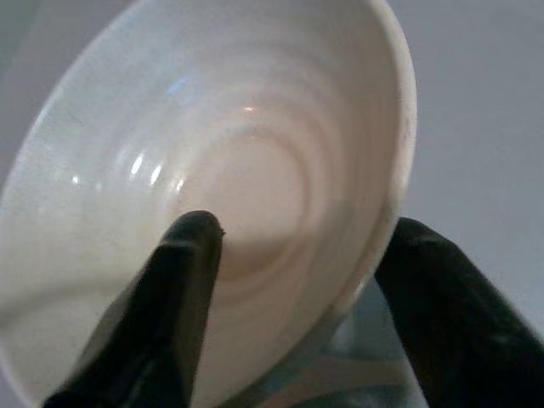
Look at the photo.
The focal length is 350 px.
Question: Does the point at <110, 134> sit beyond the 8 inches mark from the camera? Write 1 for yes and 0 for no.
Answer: 0

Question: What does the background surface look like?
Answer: It is a plain, smooth grey surface.

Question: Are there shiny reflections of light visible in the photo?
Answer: Yes, there are several bright glints of light.

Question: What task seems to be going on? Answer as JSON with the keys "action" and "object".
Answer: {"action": "gripping by the rim", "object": "bowl"}

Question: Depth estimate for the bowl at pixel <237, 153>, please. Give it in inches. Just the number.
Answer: 6.1

